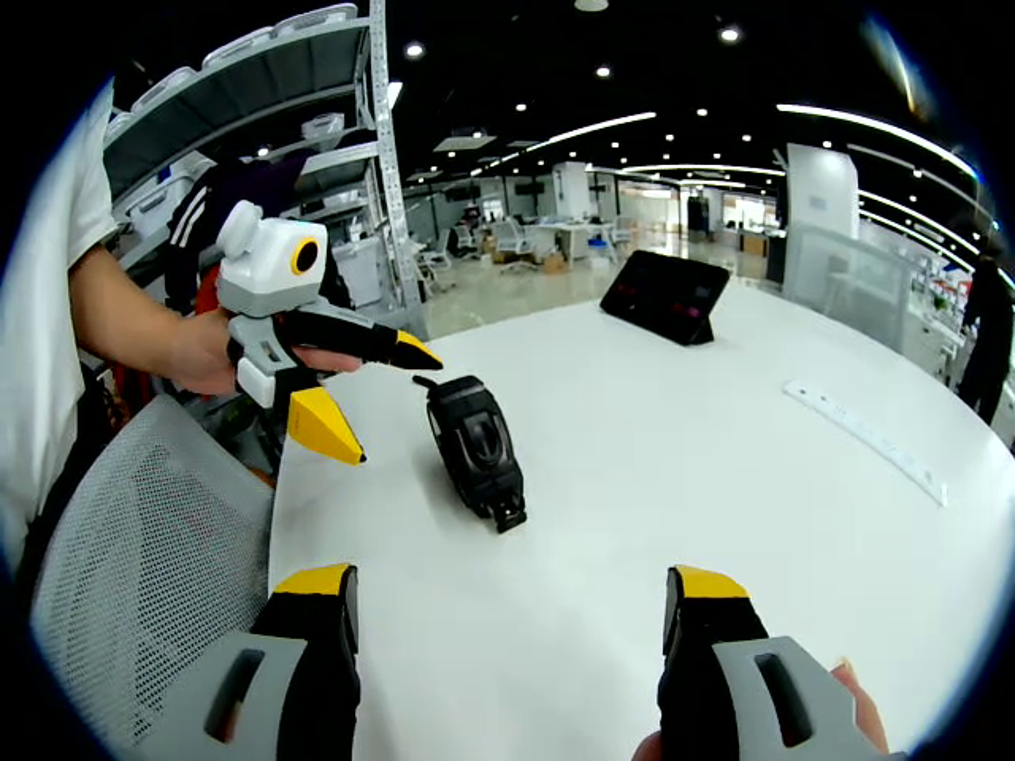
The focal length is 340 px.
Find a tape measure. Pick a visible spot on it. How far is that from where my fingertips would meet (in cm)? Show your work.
Where the fingertips would meet: at (521, 556), depth ≈ 12.5 cm
Tape measure: at (473, 446), depth ≈ 21.4 cm
Forward = object depth - fingertip depth = 21.4 - 12.5 = 8.9 cm
Right of the fingertips ≈ -2.9 cm
Down from the fingertips ≈ -3.4 cm
Total distance = √(forward² + right² + down²) = √(8.9² + (-2.9)² + (-3.4)²) = 10.0 cm
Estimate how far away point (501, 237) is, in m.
4.725
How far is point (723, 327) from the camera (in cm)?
49.9
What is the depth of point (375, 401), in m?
0.405
